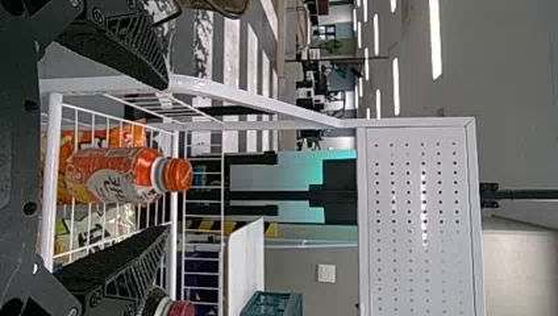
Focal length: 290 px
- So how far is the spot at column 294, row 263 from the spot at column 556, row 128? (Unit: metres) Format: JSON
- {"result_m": 2.07}
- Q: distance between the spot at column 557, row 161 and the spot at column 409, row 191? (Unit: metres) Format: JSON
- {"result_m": 2.22}
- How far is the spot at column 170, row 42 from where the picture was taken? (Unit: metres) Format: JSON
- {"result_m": 2.15}
